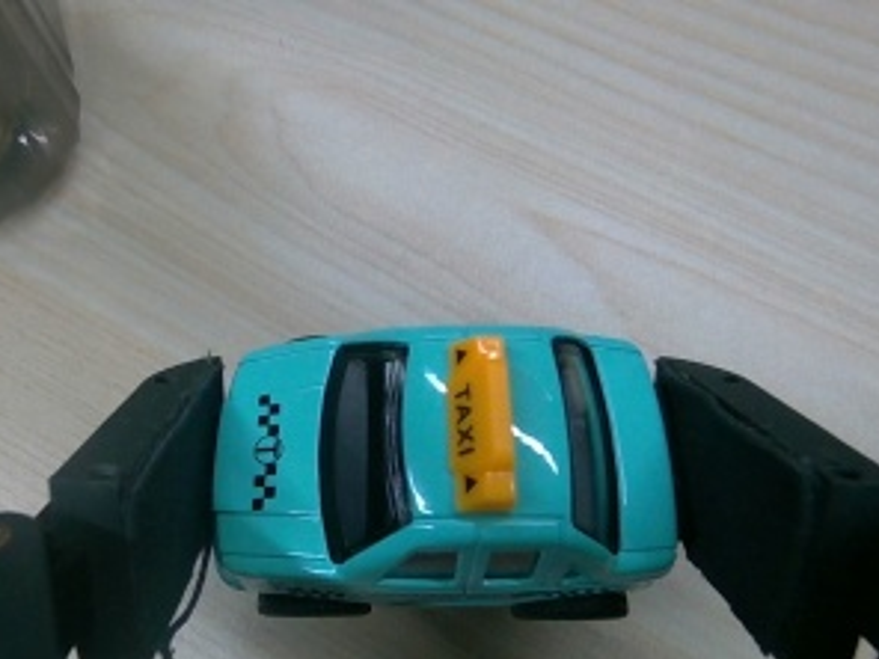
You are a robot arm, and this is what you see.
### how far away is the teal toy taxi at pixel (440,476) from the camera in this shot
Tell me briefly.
Approximately 6.7 centimetres.

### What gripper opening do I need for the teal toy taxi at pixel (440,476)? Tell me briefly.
I'd put it at 3.1 centimetres.

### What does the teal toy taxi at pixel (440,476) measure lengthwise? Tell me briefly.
Somewhere around 5.3 centimetres.

